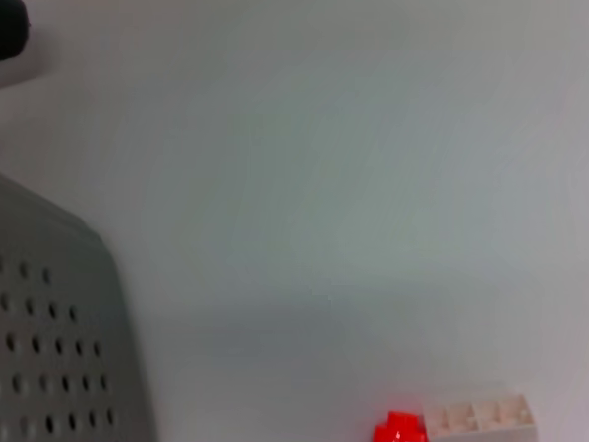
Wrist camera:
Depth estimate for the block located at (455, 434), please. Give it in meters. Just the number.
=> 0.179
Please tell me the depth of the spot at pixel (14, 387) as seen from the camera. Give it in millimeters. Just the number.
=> 140
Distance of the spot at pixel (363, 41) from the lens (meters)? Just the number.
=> 0.230
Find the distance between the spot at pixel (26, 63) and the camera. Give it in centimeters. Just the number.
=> 25.8
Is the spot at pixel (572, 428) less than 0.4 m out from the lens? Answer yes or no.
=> yes
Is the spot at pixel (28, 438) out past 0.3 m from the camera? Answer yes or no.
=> no
